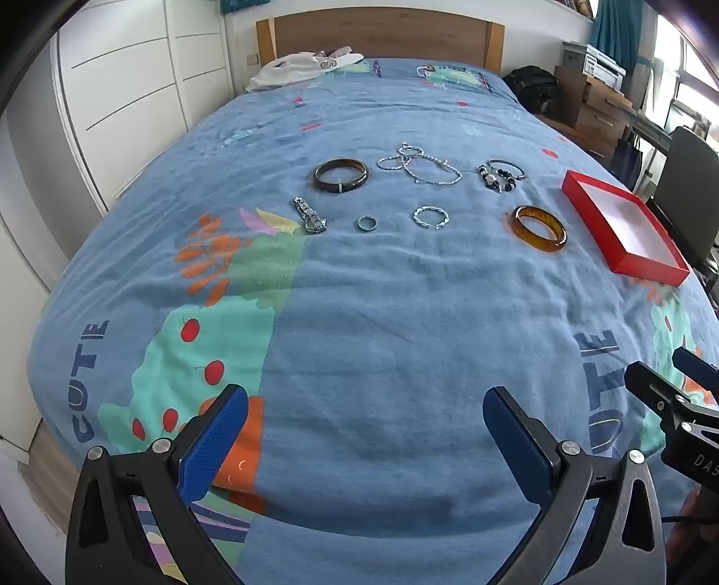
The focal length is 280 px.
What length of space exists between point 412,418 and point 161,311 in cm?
26.2

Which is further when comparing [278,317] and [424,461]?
[278,317]

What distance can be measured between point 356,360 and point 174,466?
15.3 cm

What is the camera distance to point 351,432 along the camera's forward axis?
0.564 ft

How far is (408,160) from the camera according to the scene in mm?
371

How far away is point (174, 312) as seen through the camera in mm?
232

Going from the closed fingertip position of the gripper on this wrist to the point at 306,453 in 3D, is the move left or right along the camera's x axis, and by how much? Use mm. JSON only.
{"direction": "left", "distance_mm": 39}

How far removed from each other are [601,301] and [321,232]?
319 mm

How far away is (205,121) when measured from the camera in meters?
0.72

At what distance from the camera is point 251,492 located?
0.484 ft

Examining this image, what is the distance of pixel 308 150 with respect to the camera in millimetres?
402

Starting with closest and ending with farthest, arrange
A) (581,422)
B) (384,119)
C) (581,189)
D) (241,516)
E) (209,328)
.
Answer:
(241,516) < (581,422) < (209,328) < (581,189) < (384,119)

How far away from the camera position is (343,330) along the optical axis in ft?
0.70

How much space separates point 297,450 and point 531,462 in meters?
0.15

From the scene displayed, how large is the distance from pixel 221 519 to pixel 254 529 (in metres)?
0.03

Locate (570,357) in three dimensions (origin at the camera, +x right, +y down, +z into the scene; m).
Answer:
(0.180, 0.044, 0.192)

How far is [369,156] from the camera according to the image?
0.38 metres

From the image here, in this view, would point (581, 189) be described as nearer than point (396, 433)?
No

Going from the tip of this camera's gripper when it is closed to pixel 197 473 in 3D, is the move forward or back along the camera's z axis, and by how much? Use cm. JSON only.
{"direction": "back", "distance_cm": 7.0}

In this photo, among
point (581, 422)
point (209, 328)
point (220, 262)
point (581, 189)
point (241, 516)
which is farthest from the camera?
point (581, 189)

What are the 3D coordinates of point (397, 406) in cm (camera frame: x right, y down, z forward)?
(2.2, 6.8, 18.0)

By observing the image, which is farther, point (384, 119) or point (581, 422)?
point (384, 119)

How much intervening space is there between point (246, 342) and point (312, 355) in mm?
59

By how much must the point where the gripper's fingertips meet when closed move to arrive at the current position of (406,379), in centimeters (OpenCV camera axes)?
(2.9, 1.6, 6.0)

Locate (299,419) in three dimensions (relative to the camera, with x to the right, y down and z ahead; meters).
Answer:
(-0.045, 0.077, 0.177)

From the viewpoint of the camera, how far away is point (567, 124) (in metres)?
1.16

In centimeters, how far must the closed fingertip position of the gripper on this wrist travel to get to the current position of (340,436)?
6.8
